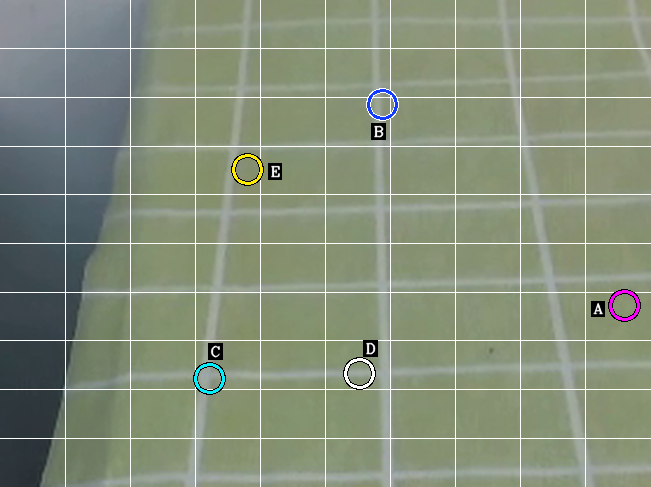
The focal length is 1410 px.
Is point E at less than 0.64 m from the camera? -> Yes.
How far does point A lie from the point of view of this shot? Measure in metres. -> 0.393 m.
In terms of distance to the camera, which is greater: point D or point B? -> Point B.
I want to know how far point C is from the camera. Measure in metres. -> 0.374 m.
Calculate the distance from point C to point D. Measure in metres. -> 0.040 m.
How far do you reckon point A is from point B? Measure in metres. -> 0.141 m.
